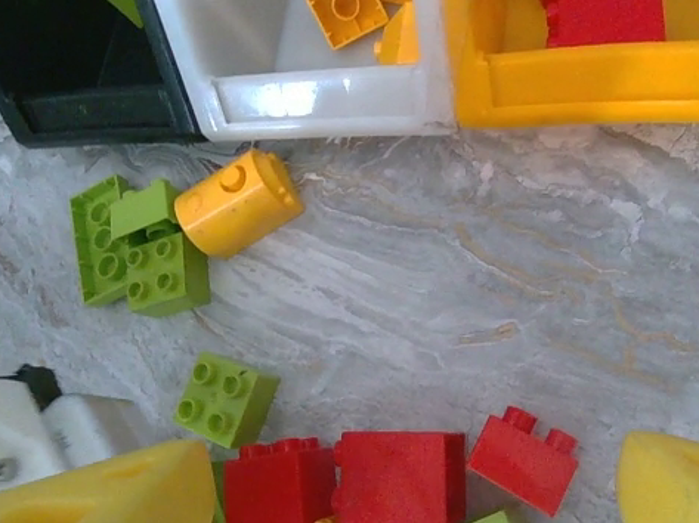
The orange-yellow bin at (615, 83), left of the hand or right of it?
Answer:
right
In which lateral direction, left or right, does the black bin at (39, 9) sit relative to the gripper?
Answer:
left
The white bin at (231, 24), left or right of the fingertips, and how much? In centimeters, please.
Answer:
left by 8
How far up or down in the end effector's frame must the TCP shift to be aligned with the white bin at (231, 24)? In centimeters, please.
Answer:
up by 5
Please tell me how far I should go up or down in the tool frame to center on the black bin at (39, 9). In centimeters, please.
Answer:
up by 6
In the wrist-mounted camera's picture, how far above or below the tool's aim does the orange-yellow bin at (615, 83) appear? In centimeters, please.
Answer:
up by 4
